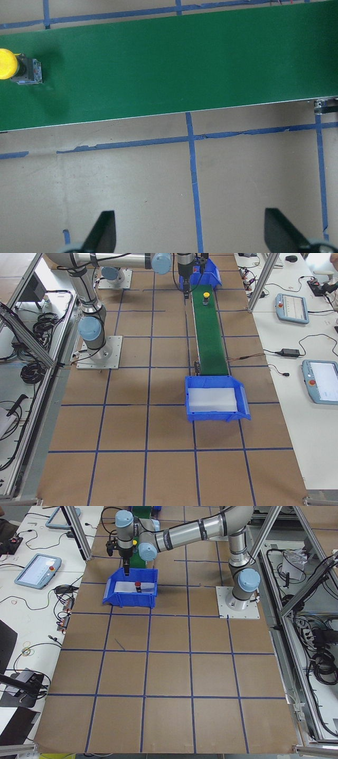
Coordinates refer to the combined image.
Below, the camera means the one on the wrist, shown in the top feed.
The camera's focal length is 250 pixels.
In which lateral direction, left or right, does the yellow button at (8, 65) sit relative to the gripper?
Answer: Left, I think.
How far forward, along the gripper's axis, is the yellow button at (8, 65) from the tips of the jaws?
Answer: Roughly 161 mm ahead of the tips.
